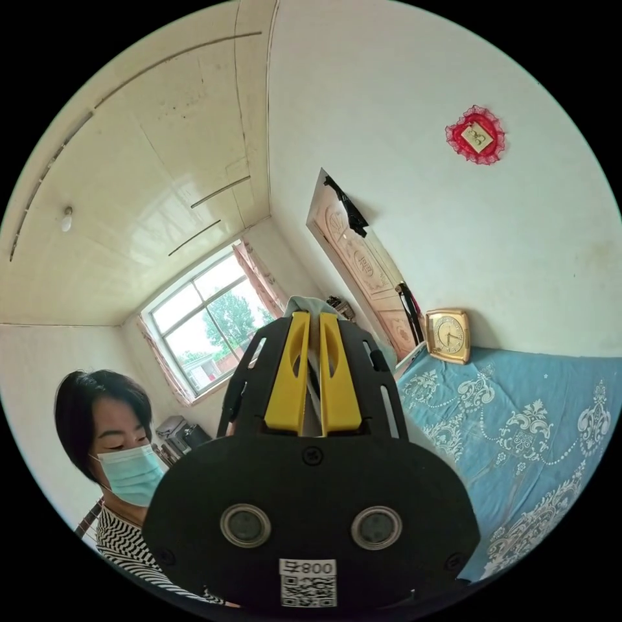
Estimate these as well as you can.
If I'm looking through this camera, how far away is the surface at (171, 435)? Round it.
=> 10 ft
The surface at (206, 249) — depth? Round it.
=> 12 ft
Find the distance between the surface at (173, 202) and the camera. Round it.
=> 6 ft
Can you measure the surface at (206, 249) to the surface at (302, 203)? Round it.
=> 9 ft
